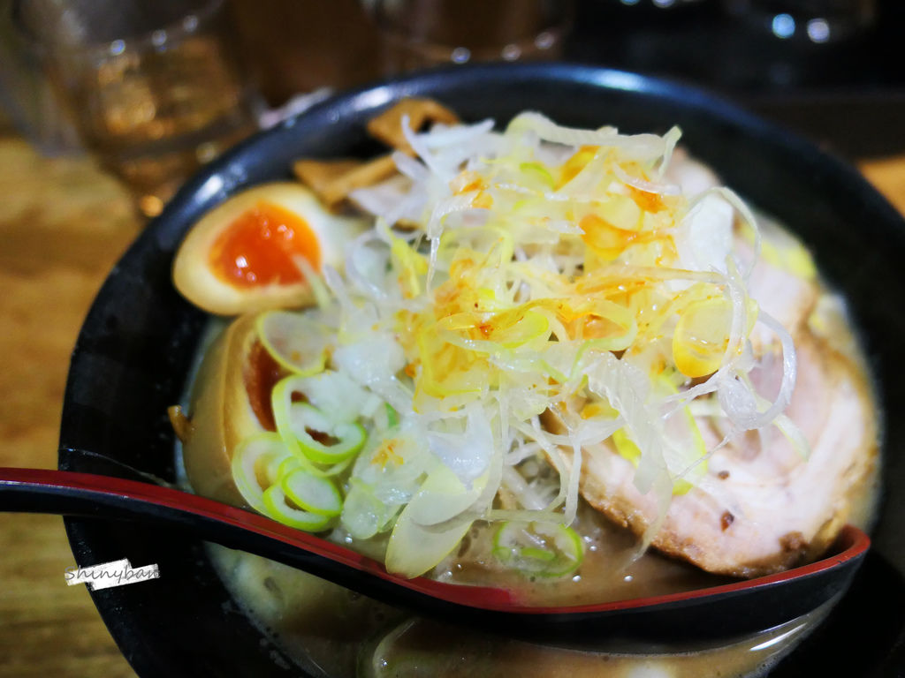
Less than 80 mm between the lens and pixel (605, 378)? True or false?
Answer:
False
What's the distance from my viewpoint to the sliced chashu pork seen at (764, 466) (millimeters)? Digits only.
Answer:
211
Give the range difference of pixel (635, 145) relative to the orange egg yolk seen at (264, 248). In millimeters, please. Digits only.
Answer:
-33
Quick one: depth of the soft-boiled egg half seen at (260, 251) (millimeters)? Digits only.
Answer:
239
